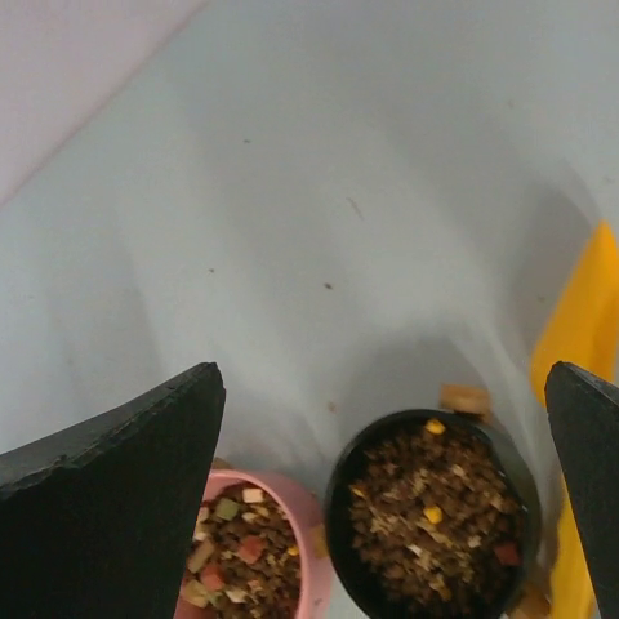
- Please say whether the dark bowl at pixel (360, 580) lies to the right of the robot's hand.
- No.
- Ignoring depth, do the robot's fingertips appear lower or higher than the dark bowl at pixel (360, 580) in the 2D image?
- Higher.
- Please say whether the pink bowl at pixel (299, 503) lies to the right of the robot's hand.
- No.
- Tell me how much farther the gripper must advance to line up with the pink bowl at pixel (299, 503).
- Approx. 5.4 centimetres.
